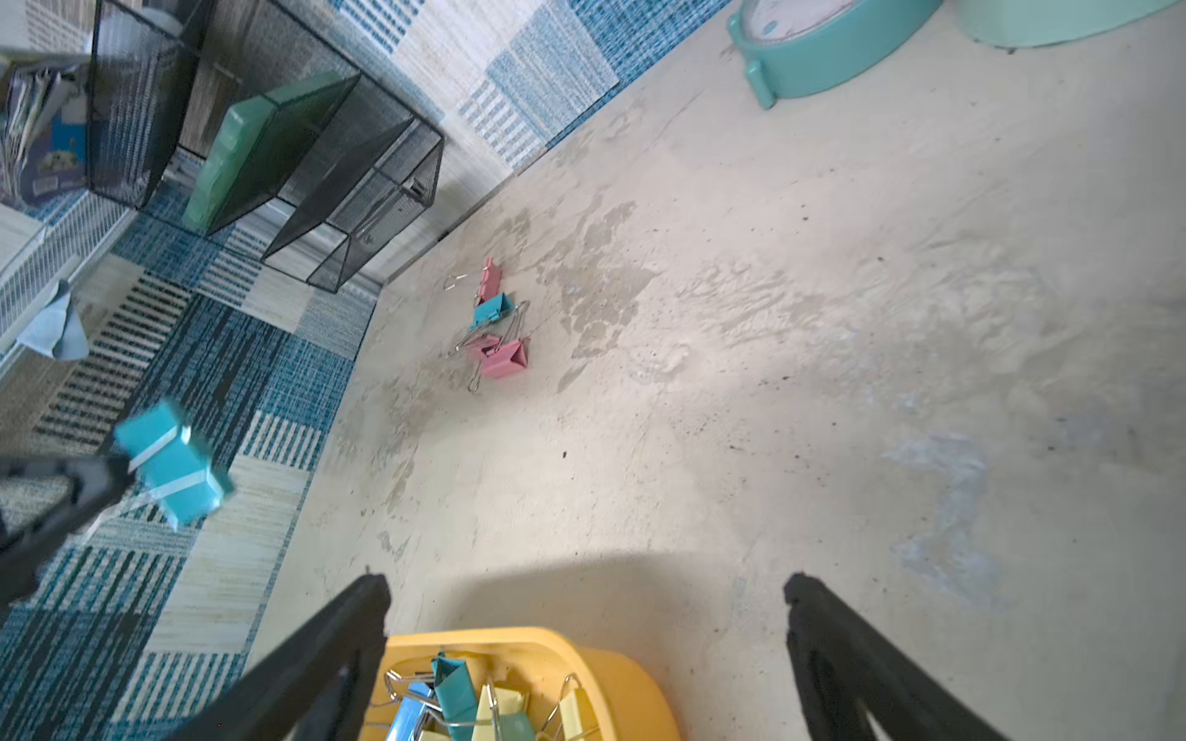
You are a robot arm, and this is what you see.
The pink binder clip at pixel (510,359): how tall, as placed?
About 1.6 centimeters.
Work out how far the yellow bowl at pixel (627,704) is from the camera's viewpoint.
About 16.3 centimeters.
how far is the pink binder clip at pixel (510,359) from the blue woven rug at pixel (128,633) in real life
About 65.2 centimeters.
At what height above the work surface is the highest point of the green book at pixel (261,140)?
About 27.4 centimeters.
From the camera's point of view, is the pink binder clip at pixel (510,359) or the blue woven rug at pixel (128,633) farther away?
The blue woven rug.
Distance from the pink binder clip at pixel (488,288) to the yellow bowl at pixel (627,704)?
About 40.3 centimeters.
